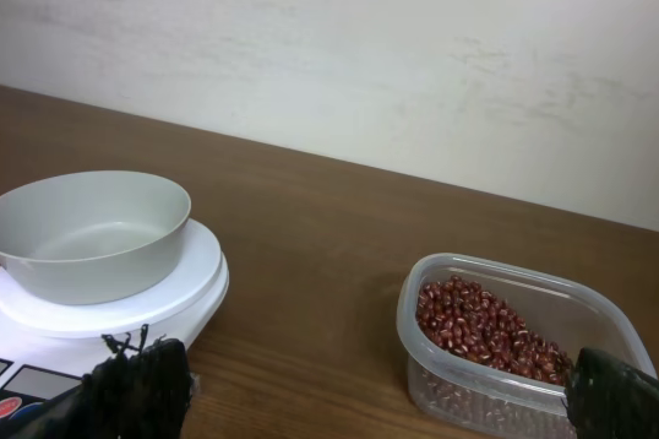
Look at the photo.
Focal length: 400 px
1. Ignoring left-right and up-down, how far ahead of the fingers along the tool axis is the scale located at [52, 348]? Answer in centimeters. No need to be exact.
~12 centimeters
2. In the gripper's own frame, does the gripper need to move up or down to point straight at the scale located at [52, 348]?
down
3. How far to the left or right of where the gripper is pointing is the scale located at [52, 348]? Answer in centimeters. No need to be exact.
left by 21 centimeters
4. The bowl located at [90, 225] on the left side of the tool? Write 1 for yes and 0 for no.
1
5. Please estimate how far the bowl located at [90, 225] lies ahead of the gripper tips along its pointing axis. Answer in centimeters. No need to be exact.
~21 centimeters
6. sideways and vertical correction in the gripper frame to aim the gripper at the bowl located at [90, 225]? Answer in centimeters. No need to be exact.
left by 24 centimeters; down by 7 centimeters
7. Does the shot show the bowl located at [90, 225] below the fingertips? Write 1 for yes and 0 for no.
0
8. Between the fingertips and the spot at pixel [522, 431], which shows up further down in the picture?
the spot at pixel [522, 431]
